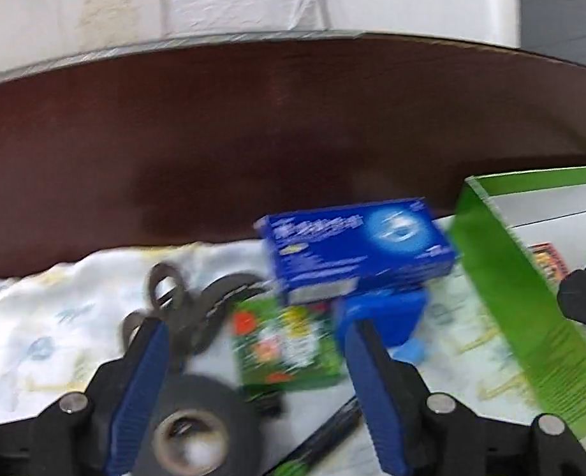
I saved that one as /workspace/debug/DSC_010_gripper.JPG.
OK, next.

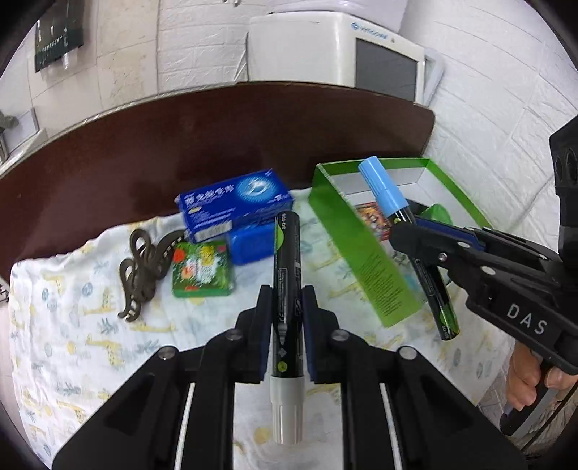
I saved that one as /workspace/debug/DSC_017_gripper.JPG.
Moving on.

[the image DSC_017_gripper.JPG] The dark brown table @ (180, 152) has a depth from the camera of 231 mm.
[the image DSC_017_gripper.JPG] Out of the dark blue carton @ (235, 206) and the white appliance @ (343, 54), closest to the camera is the dark blue carton.
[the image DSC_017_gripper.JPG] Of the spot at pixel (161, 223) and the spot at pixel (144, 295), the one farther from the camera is the spot at pixel (161, 223).
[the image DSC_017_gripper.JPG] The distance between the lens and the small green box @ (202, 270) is 210 mm.
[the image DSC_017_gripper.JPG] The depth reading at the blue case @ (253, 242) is 213 mm.
